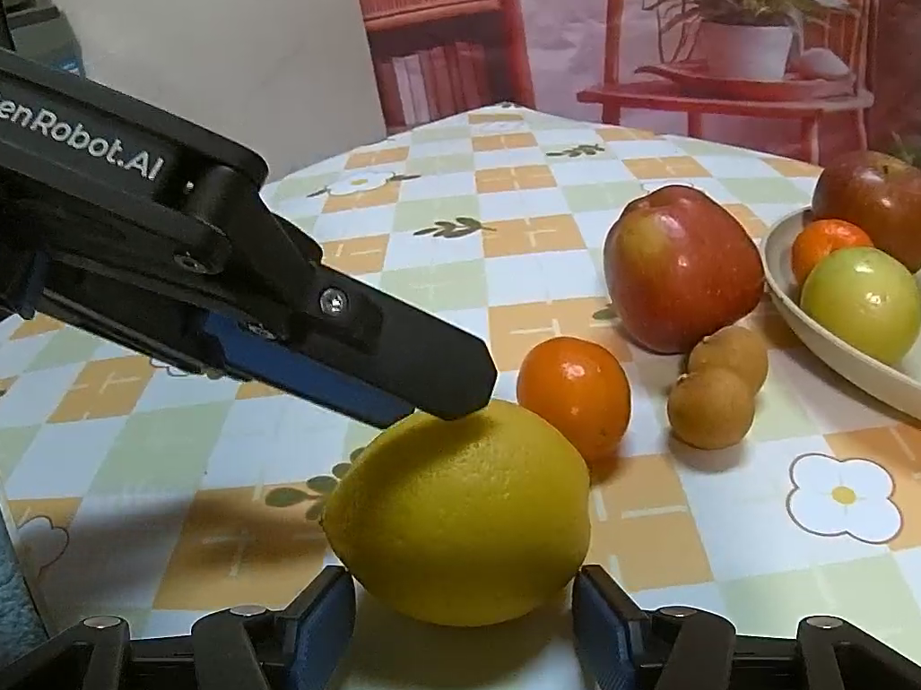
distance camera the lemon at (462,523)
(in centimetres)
12.7 centimetres or so.
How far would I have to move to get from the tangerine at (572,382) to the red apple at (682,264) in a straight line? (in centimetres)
Roughly 6.3 centimetres in a straight line.
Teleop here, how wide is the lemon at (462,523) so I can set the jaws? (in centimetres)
5.1 centimetres
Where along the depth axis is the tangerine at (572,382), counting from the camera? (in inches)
The camera is 7.9 inches from the tangerine at (572,382).
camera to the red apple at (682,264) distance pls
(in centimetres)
I'd estimate 21.8 centimetres.
